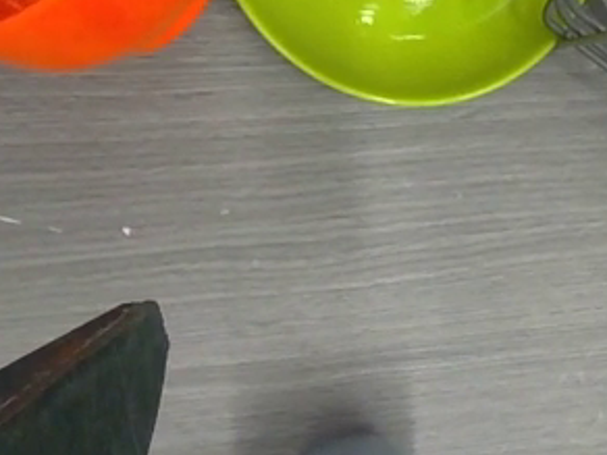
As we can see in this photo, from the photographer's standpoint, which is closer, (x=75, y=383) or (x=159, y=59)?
(x=75, y=383)

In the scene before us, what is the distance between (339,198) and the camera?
35.3 centimetres

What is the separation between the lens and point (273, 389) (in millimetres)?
358

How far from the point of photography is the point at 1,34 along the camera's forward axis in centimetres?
25.5

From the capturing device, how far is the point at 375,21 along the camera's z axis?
1.124 feet

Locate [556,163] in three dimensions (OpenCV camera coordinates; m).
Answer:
(0.105, -0.027, 0.360)

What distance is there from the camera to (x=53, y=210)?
34.3 cm

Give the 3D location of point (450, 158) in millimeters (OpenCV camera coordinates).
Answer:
(59, -28, 356)

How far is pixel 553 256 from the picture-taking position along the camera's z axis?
36.4 centimetres

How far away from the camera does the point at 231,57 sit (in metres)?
0.343

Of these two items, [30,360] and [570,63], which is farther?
[570,63]

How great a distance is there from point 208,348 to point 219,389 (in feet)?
0.056

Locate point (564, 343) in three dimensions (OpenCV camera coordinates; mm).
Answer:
(110, 49, 369)

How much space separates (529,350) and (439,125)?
0.331ft

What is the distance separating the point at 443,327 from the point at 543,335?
0.143 ft

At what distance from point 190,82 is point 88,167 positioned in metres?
0.049

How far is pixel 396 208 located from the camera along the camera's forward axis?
356 millimetres

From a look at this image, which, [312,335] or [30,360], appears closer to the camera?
[30,360]

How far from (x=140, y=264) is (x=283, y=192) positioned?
2.37 inches

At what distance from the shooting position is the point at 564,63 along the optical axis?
1.170 ft

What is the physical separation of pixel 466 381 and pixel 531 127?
107mm
